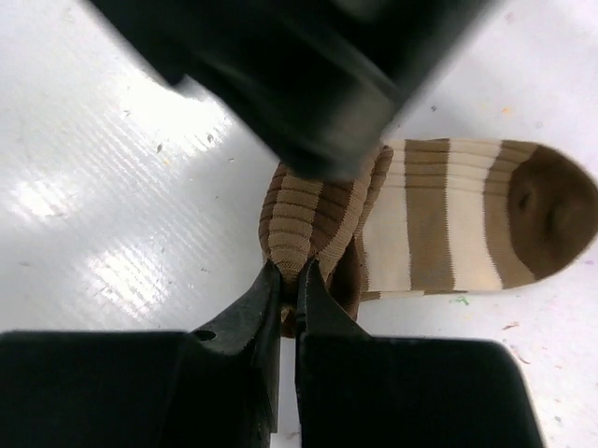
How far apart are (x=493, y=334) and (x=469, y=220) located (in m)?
0.061

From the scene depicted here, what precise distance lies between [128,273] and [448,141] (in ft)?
0.559

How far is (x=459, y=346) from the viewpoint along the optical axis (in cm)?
3.4

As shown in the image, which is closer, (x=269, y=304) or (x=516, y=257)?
(x=269, y=304)

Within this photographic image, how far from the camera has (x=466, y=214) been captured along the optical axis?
194mm

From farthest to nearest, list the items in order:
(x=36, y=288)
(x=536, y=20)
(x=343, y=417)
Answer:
(x=536, y=20)
(x=36, y=288)
(x=343, y=417)

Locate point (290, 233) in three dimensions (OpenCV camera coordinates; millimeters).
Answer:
(-6, 4, 141)

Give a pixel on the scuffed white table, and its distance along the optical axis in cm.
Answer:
(103, 205), 16.7 cm

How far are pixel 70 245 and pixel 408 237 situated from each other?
160 mm

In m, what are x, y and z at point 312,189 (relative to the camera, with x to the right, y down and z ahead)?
(0.002, -0.013, 0.146)

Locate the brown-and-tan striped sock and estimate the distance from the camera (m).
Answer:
[449,224], 0.191 m

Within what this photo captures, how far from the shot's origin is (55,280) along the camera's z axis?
162 mm

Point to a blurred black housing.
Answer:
(309,75)

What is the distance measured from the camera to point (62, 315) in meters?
0.161

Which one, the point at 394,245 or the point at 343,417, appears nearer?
the point at 343,417

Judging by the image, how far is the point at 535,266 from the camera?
19.1 cm

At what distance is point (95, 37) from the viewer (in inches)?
6.80

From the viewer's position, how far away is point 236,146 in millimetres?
179

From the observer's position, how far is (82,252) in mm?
164

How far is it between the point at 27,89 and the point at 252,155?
0.106m
